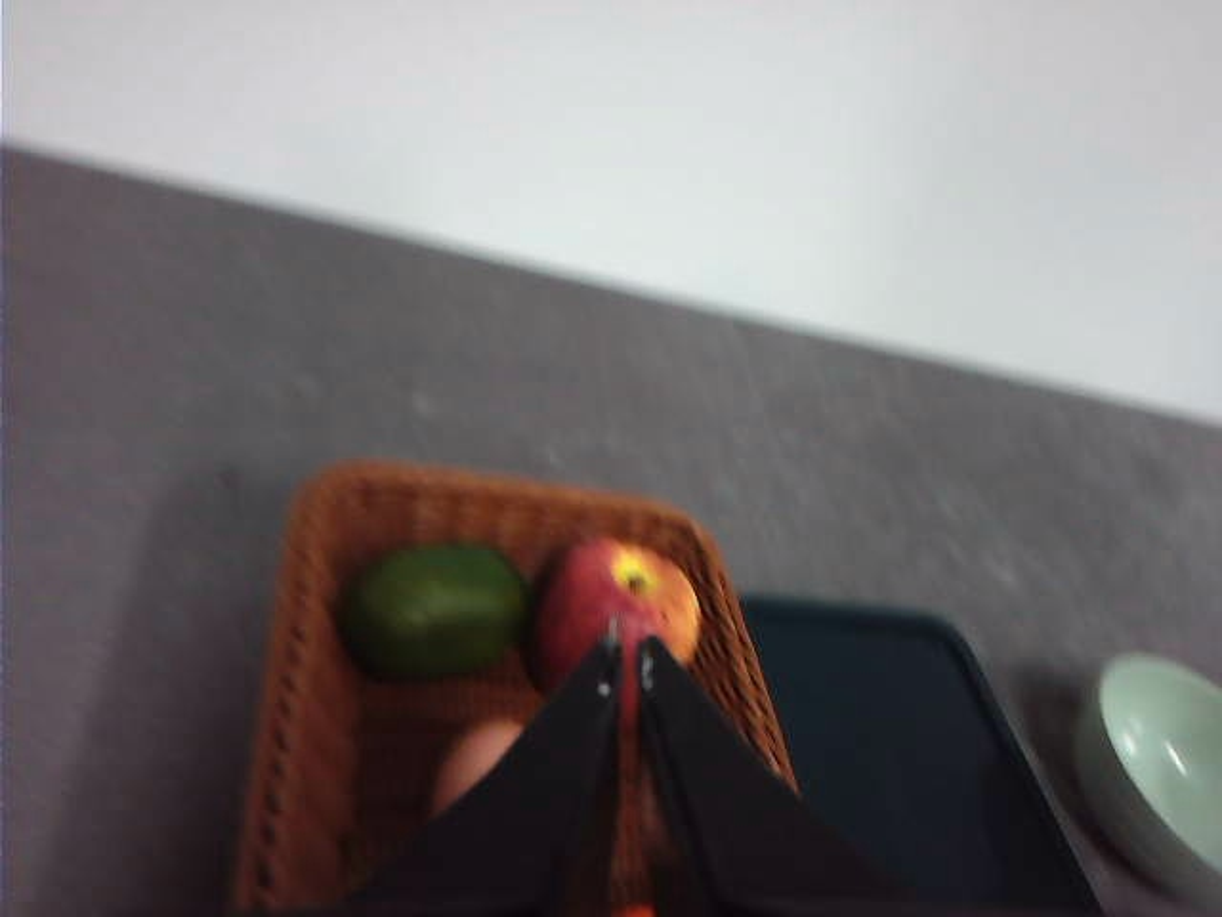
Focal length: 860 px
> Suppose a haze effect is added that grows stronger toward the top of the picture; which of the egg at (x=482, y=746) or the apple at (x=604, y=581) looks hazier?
The apple
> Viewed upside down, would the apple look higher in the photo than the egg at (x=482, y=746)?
No
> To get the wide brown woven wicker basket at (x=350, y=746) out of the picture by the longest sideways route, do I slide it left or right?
Right
